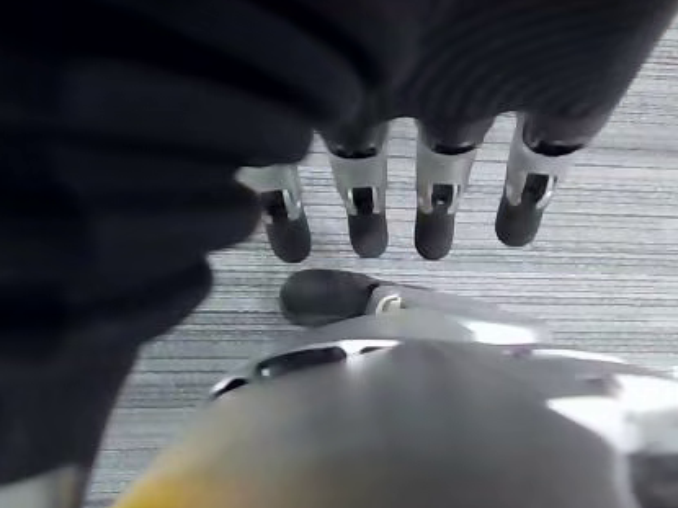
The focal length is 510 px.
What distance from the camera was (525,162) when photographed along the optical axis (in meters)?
0.139

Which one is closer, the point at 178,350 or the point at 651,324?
the point at 178,350

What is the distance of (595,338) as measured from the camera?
59.6cm

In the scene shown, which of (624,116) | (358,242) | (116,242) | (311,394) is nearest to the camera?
(116,242)

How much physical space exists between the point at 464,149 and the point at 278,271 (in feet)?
1.419

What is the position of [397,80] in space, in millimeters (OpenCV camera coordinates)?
(10, -28, 86)

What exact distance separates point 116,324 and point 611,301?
2.118 ft

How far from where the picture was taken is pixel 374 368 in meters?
0.122

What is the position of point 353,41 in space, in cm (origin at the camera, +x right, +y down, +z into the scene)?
(0.2, -2.6, 6.6)

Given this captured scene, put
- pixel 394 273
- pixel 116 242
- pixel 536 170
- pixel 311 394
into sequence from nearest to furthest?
1. pixel 116 242
2. pixel 311 394
3. pixel 536 170
4. pixel 394 273

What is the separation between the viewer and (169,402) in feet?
1.777

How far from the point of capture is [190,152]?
62mm

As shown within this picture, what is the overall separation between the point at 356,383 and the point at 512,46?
0.240 feet

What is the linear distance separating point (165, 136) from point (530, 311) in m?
0.595

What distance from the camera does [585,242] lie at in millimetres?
610

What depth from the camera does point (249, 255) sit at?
552 millimetres

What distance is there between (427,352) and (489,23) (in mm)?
79

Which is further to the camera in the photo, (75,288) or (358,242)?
(358,242)

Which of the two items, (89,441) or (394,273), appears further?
(394,273)

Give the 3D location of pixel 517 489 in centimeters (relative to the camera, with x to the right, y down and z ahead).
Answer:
(2.7, 3.5, 7.5)

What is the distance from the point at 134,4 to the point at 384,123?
0.076m

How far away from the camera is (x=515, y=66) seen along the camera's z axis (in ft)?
0.280

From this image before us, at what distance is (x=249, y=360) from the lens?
54.8 centimetres
